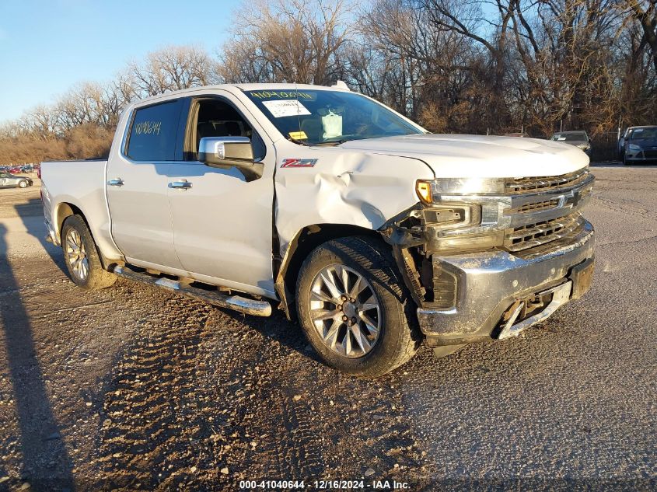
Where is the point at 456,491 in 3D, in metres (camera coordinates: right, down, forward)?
(0.58, 1.11, 2.33)

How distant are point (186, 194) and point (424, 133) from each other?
82.9 inches

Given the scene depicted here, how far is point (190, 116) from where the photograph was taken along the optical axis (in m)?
4.45

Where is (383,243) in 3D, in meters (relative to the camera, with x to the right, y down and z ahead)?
(0.34, -0.01, 3.14)

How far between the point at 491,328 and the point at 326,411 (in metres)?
1.08

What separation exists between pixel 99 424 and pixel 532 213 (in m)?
2.85

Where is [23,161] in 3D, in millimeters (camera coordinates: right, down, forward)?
(-34860, -9693, 59156)

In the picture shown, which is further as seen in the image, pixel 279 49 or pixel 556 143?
pixel 279 49

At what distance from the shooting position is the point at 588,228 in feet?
12.3

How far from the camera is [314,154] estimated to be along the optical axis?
3357 mm

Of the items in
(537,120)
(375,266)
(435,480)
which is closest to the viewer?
(435,480)

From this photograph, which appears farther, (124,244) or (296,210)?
(124,244)

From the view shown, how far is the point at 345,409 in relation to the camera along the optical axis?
3076 mm

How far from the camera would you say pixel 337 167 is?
3188 millimetres

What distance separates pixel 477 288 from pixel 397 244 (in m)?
0.49

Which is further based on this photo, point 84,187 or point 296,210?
point 84,187

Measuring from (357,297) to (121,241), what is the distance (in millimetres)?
2950

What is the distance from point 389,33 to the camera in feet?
138

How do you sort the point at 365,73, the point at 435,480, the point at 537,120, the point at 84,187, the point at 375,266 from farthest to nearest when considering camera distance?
the point at 365,73 → the point at 537,120 → the point at 84,187 → the point at 375,266 → the point at 435,480

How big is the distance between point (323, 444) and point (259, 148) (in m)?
2.05

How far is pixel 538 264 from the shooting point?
302cm

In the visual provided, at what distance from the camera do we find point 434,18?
40.2m

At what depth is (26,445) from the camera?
2867mm
